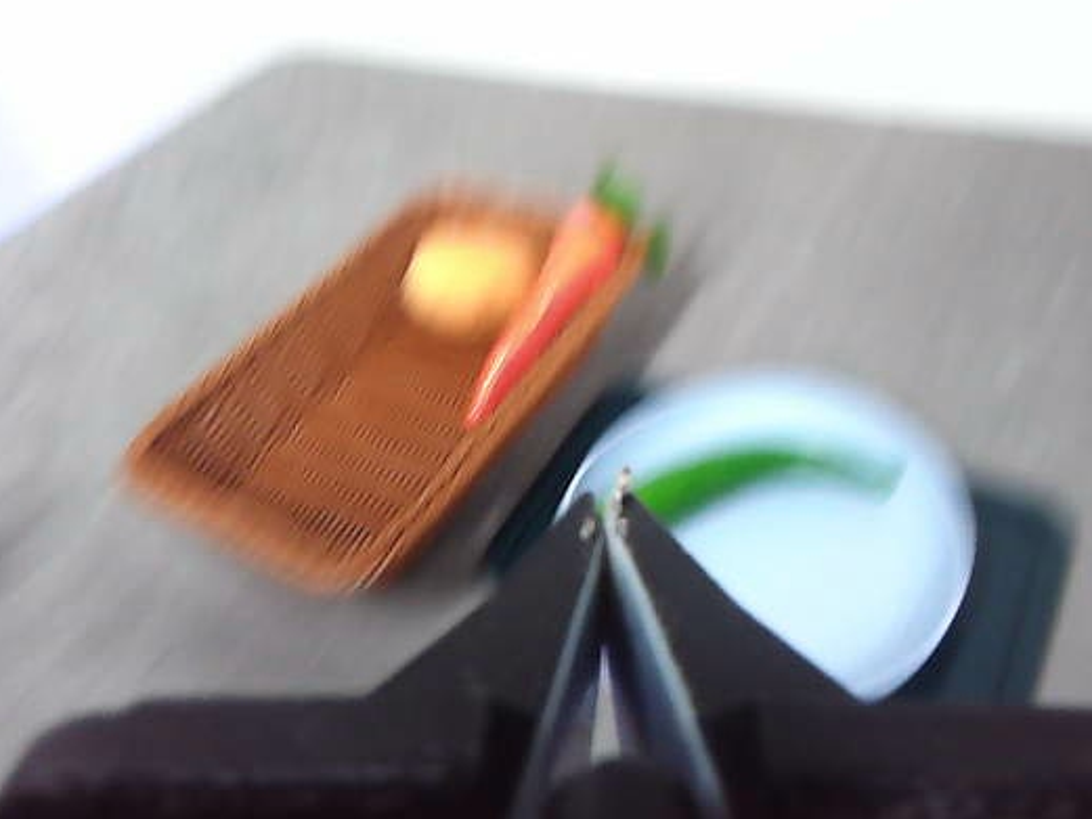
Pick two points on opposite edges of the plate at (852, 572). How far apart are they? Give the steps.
Physical size ≈ 19.0 cm
Edge pixels: (642, 403), (959, 603)
Size in the image = √((959 − 642)² + (603 − 403)²) = 375 px
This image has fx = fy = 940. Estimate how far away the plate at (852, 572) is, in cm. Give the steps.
Depth = focal length × physical size ÷ size in the image = 940 × 19.0 ÷ 375 = 47.6 cm
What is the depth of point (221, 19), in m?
1.02
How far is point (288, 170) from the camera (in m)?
0.84
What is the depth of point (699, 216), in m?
0.70
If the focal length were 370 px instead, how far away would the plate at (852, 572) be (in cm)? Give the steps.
Depth = focal length × physical size ÷ size in the image = 370 × 19.0 ÷ 375 = 18.7 cm
